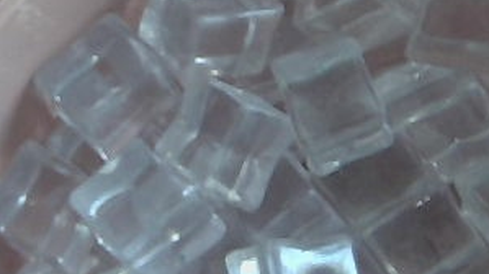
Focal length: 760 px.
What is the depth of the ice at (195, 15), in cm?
17.0
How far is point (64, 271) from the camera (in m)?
0.172
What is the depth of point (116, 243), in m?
0.170
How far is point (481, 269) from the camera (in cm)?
17.4
